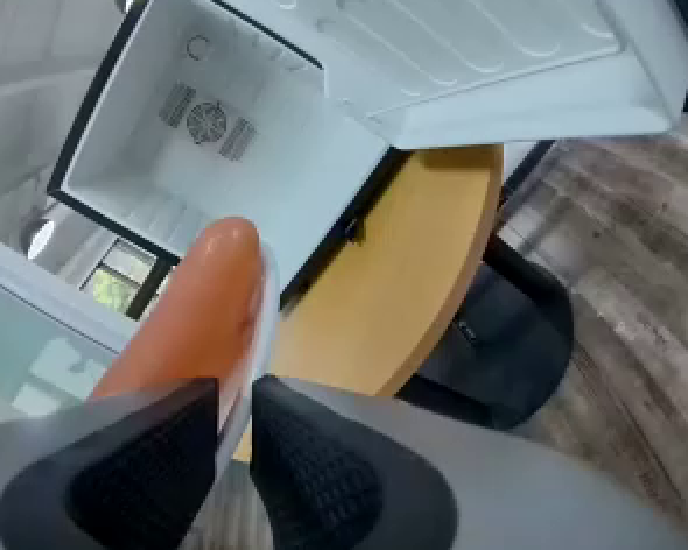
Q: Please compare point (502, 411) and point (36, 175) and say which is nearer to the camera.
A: Point (502, 411).
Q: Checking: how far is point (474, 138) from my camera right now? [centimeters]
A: Around 32.1 centimeters.
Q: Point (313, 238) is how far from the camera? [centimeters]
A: Around 57.8 centimeters.
